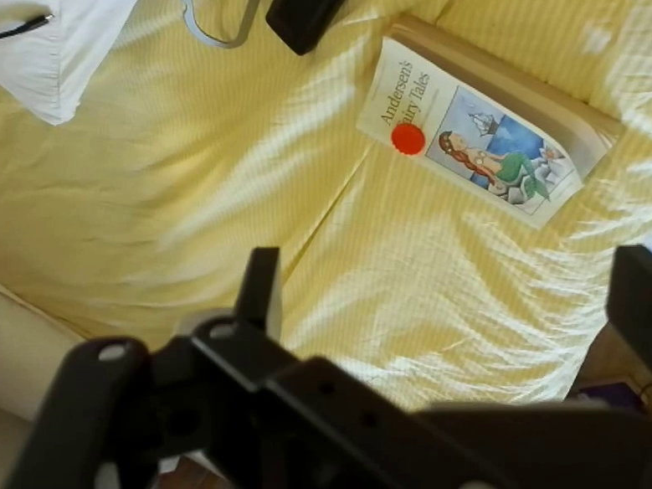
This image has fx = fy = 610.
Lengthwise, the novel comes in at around 19.4 cm.
